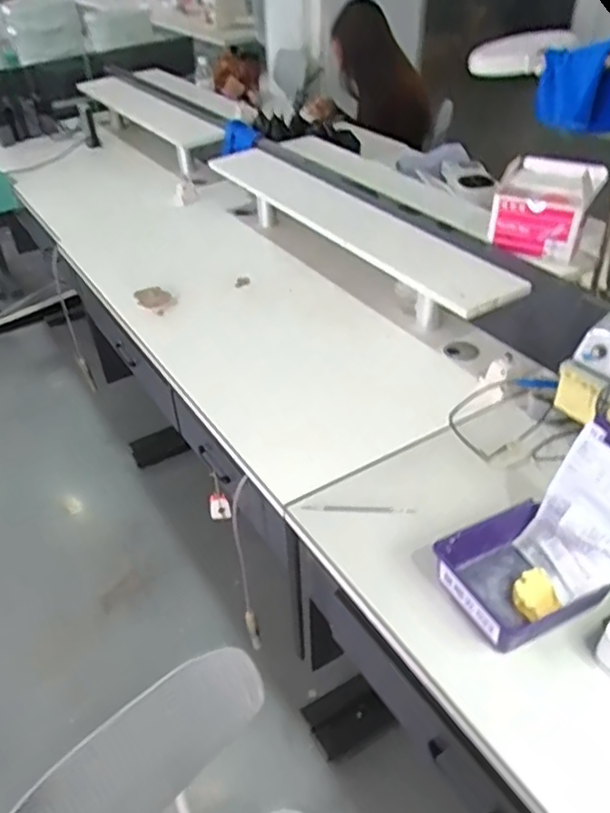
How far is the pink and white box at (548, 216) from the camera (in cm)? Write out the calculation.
Edges: (497, 184), (594, 199)
Actual size ~ 18.7 cm
Size in the image = sqrt((594 - 497)**2 + (199 - 184)**2) = 98 px
Focal length ~ 650 px
Depth = focal length * actual size / size in the image = 650 * 18.7 / 98 = 124.0 cm
